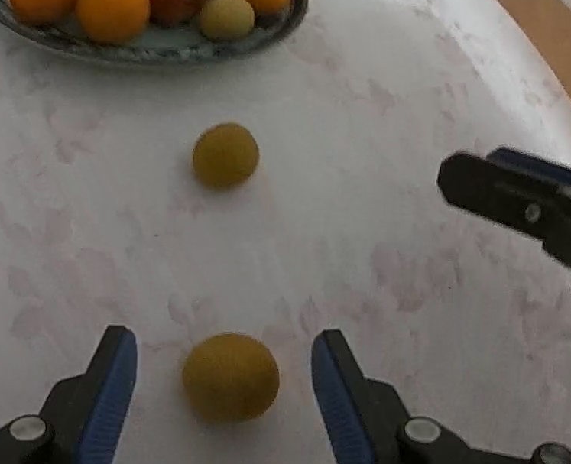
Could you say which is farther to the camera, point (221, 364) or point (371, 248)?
point (371, 248)

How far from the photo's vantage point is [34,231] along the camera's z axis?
0.14 metres

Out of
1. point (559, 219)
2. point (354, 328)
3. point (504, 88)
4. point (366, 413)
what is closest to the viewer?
point (366, 413)

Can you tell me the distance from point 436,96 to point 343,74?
2.39 inches

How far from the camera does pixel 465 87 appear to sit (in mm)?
268

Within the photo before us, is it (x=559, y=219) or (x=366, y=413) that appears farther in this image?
(x=559, y=219)

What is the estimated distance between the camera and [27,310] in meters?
0.13

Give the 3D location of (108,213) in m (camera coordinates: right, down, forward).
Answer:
(-0.060, -0.006, 0.153)

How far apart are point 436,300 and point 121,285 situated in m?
0.12

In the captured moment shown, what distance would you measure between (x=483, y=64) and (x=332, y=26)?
11.6cm

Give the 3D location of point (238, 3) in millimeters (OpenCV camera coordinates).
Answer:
(-19, -103, 193)

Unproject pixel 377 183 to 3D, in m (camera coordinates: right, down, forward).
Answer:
(0.041, -0.021, 0.204)

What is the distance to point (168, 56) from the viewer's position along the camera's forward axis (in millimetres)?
186

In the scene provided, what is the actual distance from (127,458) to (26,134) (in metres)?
0.12

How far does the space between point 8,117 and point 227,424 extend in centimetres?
13.9

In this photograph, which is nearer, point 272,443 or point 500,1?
point 272,443

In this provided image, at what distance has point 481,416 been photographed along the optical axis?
16.7 centimetres

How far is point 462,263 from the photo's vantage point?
20.0 cm

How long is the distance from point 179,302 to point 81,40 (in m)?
0.12

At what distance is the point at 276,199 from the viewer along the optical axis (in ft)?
0.59

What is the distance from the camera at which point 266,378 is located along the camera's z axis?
125mm

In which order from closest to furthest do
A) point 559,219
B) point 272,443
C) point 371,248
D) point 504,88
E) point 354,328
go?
point 559,219
point 272,443
point 354,328
point 371,248
point 504,88

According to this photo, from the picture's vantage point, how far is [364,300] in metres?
0.17
